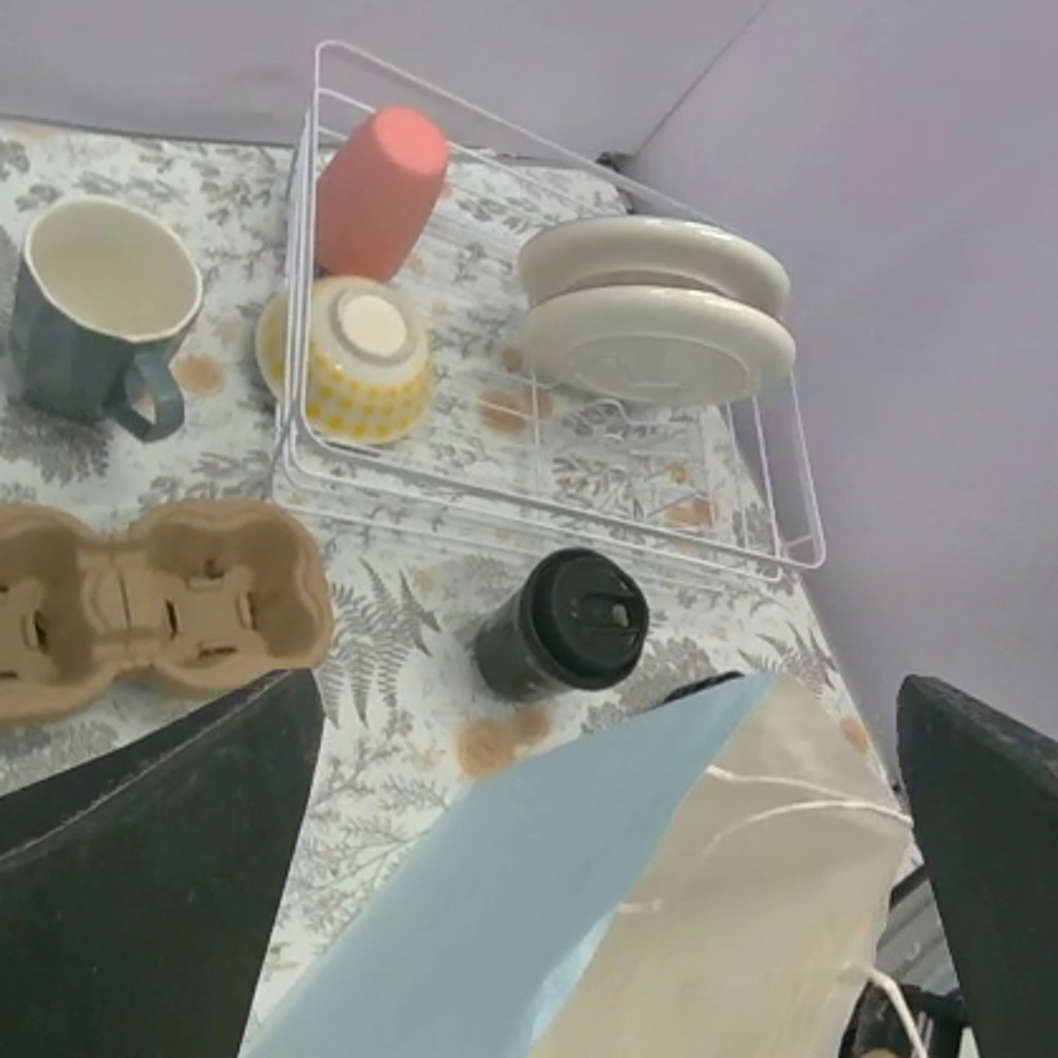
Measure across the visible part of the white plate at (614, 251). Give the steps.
Physical span: about 18.6 cm
Opposite edges: (521, 254), (783, 271)
Span in the image = sqrt((783 - 521)^2 + (271 - 254)^2) = 263 px
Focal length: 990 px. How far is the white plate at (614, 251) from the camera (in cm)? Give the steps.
Distance = focal length * physical span / span in the image = 990 * 18.6 / 263 = 70.0 cm
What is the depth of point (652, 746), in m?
0.451
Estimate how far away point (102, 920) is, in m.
0.087
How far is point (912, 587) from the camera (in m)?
0.870
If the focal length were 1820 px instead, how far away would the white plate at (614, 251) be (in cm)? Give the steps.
Distance = focal length * physical span / span in the image = 1820 * 18.6 / 263 = 128.7 cm
